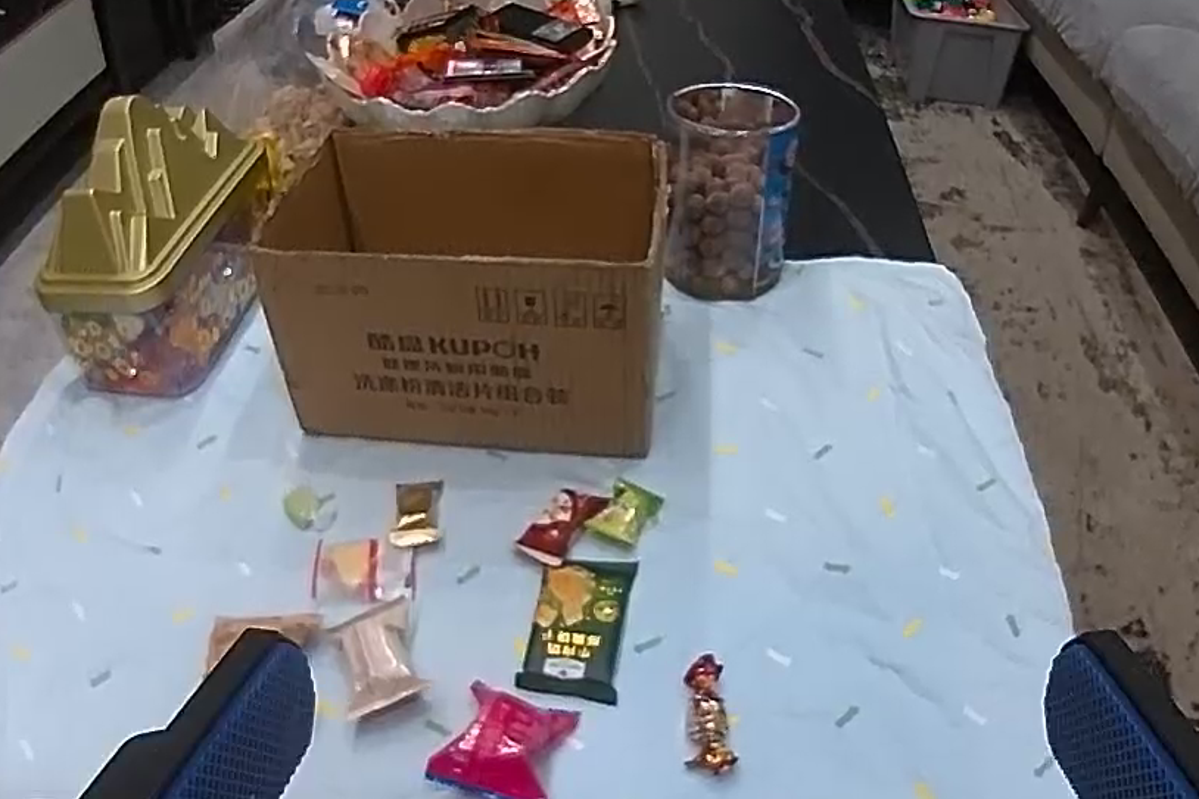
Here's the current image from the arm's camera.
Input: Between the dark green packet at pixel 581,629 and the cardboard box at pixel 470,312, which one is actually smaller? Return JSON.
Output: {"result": "dark green packet"}
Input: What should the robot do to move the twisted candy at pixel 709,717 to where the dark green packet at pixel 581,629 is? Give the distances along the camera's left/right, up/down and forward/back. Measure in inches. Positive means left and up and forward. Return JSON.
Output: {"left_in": 2.6, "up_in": 1.3, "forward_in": 1.7}
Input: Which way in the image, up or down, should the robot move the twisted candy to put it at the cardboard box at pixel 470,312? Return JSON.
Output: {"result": "up"}
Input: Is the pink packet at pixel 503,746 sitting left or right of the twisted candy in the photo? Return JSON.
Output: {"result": "left"}
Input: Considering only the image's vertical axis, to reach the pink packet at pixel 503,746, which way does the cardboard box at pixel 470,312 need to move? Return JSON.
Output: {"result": "down"}
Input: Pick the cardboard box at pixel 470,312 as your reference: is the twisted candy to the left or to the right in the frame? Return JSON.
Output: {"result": "right"}
